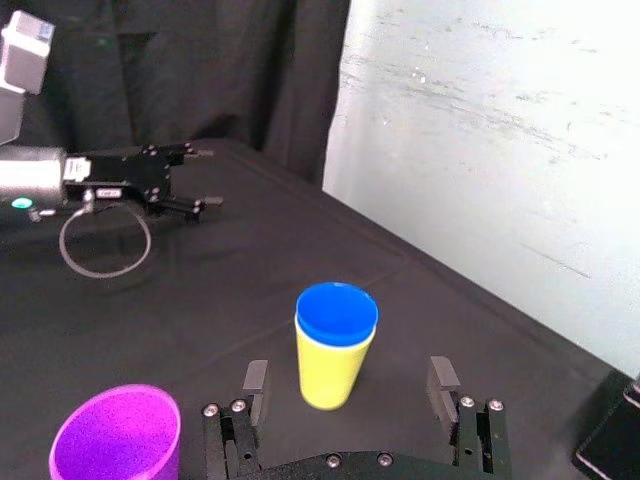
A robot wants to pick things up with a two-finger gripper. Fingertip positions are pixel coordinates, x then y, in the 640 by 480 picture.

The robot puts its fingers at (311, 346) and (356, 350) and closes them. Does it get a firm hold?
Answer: No

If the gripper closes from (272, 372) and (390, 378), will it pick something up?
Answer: No

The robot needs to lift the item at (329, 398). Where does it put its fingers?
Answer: [[281, 327], [384, 345]]

